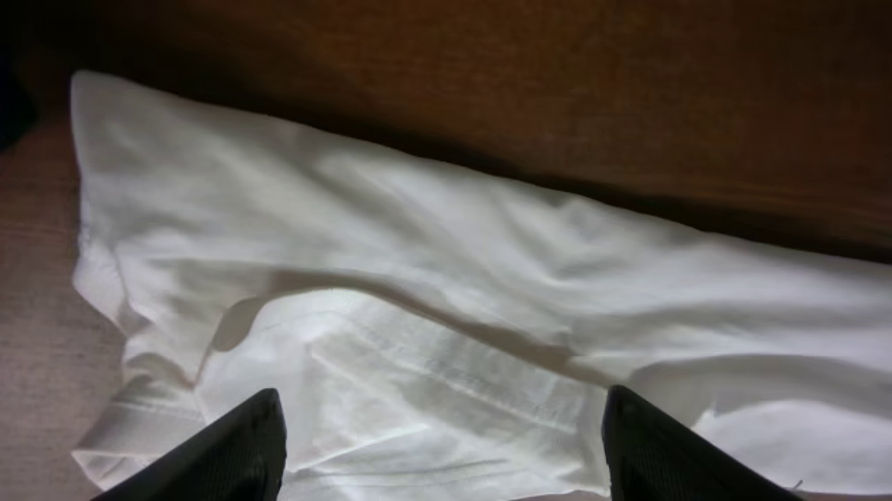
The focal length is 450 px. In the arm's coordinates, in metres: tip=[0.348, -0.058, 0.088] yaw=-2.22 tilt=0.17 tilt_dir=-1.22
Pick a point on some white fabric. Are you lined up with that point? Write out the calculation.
White fabric: at (468, 297)
Going straight down, the gripper lands at: (424, 271)
Error right in the image ~ 0.018 m
Error up in the image ~ -0.012 m
Image right, in the arm's axes = (cos(yaw), sin(yaw)) = (cos(-2.22), sin(-2.22)) = (-0.605, -0.797)
Image up, in the arm's axes = (-sin(yaw), cos(yaw)) = (0.797, -0.605)
Move = error right * image right + error up * image up = 0.018 * (-0.605, -0.797) + (-0.012) * (0.797, -0.605) = (-0.020, -0.007) m
Target = tip + move = (0.348, -0.058) + (-0.020, -0.007) = (0.328, -0.065) m
Distance to move = sqrt((-0.020)**2 + (-0.007)**2) = 0.021 m
Lined up (within 0.02 m)? 0.021 >= 0.02, so no
